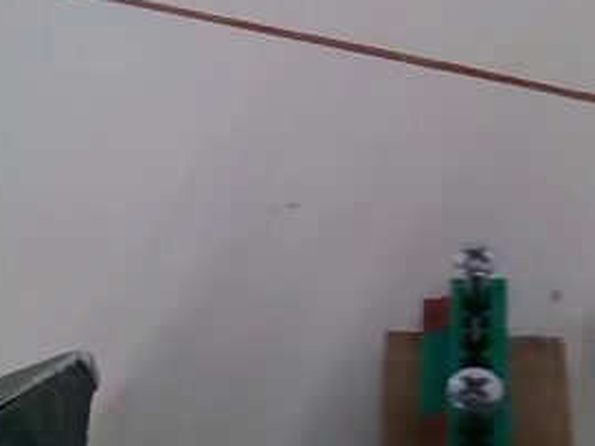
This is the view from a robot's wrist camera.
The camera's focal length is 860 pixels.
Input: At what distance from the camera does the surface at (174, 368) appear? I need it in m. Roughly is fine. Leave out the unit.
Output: 0.13
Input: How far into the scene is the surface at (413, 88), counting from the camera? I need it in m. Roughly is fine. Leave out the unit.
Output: 0.17
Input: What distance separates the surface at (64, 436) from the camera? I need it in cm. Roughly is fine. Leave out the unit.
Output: 9
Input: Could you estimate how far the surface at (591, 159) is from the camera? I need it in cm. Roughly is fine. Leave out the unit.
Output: 15
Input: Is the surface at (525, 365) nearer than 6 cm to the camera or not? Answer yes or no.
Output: No
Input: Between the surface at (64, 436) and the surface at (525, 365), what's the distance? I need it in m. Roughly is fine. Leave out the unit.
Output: 0.06
